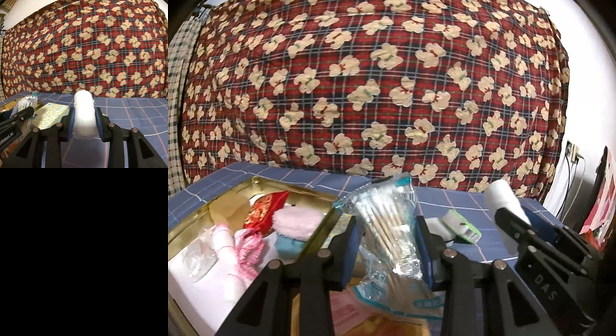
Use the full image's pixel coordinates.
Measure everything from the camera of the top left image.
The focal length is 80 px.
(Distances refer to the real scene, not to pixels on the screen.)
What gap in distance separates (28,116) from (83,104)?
10.4 cm

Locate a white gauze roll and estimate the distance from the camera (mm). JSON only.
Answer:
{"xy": [84, 113], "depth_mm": 102}

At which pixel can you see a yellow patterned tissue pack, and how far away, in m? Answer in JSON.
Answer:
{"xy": [50, 115], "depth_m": 0.199}

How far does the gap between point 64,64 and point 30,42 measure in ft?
1.208

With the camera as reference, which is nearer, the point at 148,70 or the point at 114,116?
the point at 114,116

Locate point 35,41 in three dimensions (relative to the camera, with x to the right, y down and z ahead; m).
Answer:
(-0.345, -0.309, 0.435)

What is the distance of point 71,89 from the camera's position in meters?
0.484

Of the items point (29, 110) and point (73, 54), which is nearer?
point (29, 110)

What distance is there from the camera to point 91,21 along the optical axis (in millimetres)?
332

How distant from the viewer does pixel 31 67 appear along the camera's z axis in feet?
1.598

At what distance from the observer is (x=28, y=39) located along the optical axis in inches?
17.75

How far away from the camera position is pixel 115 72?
410 mm

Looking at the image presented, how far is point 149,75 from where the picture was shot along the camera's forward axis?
352 millimetres

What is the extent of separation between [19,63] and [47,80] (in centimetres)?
36.3

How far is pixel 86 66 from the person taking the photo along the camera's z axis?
1.384 ft

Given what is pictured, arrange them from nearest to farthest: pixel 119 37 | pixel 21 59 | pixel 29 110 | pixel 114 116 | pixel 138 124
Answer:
pixel 29 110, pixel 138 124, pixel 114 116, pixel 119 37, pixel 21 59

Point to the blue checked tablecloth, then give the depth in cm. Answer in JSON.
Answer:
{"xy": [141, 116], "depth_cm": 23.7}

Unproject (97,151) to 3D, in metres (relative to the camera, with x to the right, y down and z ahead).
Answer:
(0.033, 0.158, 0.133)

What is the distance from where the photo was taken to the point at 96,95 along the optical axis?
466 millimetres

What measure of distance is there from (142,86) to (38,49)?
0.703m
